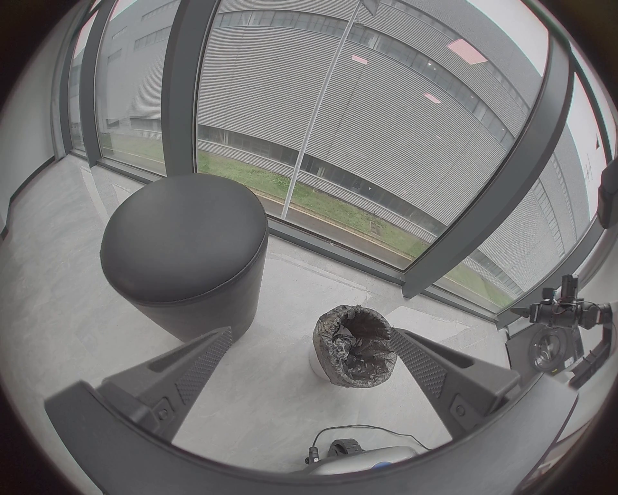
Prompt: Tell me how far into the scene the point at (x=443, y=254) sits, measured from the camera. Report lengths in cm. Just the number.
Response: 68.6

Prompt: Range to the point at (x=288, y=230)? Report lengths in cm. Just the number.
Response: 86.4

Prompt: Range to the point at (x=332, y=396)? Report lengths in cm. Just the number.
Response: 46.8

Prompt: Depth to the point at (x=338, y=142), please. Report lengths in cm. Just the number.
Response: 58.2

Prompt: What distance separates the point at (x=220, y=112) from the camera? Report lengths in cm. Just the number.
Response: 54.1

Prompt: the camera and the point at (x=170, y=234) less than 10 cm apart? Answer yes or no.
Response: no

